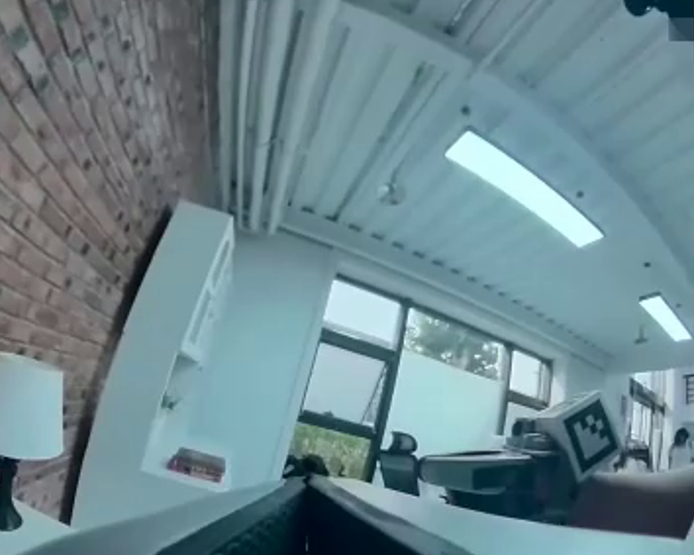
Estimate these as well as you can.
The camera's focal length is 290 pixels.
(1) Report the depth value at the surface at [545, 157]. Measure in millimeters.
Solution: 1783 millimeters
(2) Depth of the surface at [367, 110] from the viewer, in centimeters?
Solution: 182.8 centimeters
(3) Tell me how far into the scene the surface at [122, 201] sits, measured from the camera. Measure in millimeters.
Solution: 853 millimeters
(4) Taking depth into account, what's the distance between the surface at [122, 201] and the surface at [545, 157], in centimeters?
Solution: 229.4 centimeters
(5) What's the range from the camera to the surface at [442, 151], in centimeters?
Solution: 200.5 centimeters
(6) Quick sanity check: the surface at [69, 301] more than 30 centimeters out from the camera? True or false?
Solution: true
